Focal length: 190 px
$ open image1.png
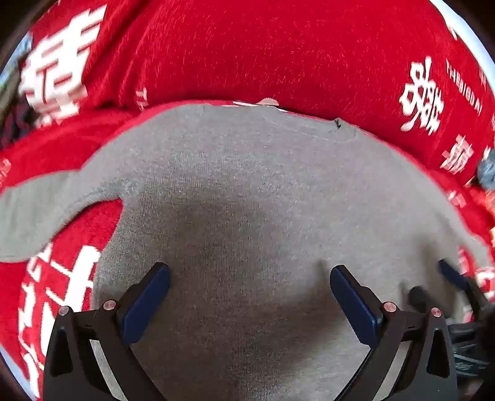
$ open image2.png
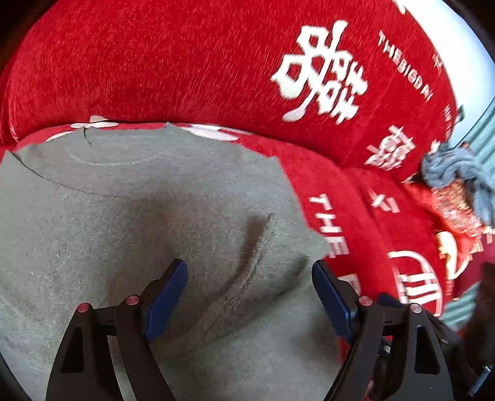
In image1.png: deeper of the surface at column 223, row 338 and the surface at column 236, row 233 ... The surface at column 236, row 233
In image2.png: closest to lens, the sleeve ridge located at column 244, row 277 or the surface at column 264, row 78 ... The sleeve ridge located at column 244, row 277
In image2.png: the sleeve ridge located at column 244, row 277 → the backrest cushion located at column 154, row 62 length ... 0.258 metres
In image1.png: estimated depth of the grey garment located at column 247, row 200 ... 0.132 metres
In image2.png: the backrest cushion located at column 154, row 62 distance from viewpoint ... 0.156 metres
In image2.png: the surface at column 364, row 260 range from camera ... 0.216 metres
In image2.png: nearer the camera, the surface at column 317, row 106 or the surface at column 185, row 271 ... The surface at column 185, row 271
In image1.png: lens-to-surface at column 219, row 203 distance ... 0.126 metres
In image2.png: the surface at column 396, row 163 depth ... 0.432 metres
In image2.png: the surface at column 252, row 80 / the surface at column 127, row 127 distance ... 0.190 metres
